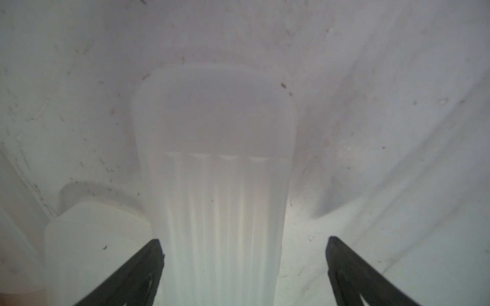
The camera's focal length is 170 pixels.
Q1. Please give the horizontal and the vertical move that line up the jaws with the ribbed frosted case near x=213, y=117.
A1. Shift 1.6 cm left and 6.1 cm up.

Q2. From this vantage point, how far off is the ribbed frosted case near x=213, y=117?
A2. Its depth is about 9.4 cm.

